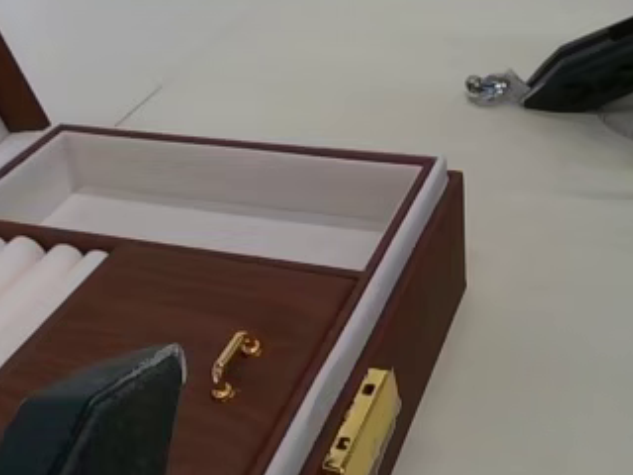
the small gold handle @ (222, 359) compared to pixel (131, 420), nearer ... Pixel (131, 420)
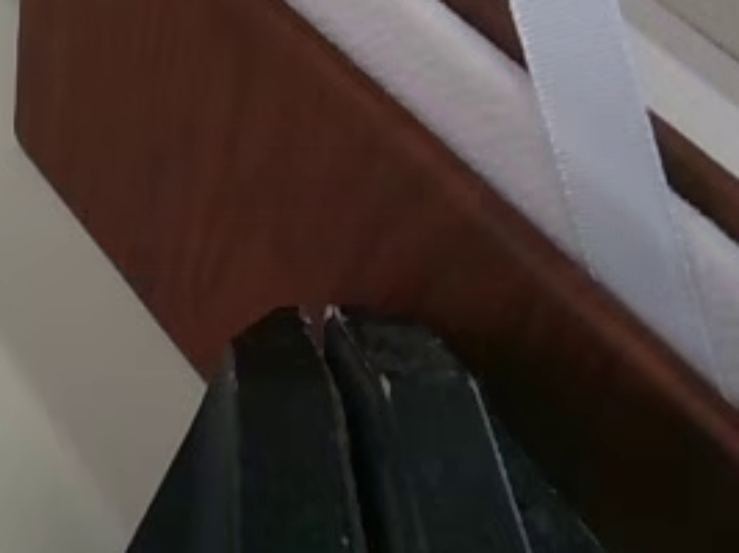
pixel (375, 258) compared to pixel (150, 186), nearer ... Pixel (375, 258)
